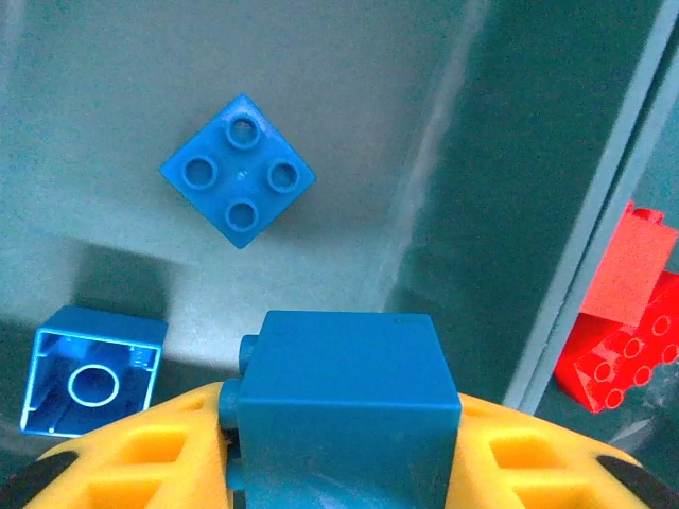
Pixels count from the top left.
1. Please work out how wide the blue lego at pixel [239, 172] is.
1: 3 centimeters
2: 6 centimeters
1
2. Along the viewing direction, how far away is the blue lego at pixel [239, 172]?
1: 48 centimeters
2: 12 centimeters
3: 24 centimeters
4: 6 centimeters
2
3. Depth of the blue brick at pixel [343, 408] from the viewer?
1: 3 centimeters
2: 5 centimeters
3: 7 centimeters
3
